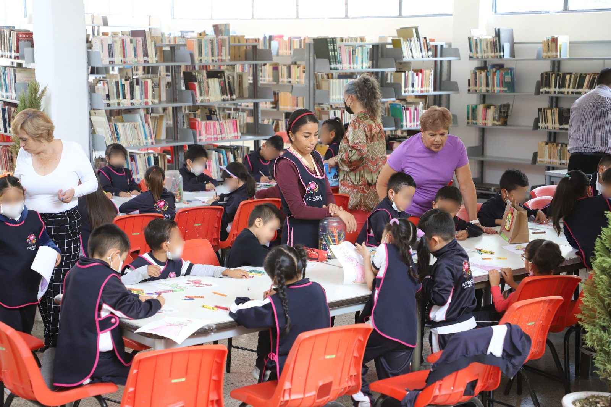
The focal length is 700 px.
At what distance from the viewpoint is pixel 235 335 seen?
2.65 metres

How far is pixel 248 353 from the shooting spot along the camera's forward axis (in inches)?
162

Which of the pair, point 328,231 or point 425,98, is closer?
point 328,231

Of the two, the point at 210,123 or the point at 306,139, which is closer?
the point at 306,139

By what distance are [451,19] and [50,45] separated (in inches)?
229

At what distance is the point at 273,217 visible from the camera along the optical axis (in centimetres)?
355

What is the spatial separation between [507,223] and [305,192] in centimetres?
133

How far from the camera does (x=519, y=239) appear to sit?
158 inches

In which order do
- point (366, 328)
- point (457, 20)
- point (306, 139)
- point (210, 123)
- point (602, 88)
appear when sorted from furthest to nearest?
point (457, 20) → point (210, 123) → point (602, 88) → point (306, 139) → point (366, 328)

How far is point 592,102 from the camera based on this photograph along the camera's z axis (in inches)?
251

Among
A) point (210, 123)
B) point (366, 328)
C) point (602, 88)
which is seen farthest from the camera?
point (210, 123)

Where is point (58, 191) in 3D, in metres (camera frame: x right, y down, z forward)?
(-1.27, -0.06, 3.61)

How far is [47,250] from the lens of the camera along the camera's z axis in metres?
3.28

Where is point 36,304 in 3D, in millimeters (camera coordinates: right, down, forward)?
(-1356, 510, 3541)

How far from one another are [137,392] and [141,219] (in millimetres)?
2418

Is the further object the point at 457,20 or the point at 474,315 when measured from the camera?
the point at 457,20

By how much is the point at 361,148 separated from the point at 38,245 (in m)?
2.20

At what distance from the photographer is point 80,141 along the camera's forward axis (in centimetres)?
657

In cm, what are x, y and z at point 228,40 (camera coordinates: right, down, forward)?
(-84, -179, 773)

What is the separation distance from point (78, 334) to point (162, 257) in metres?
0.83

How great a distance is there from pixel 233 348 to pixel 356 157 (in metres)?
1.52

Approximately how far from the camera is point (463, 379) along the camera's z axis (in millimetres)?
2582

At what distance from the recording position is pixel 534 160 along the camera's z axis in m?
8.96
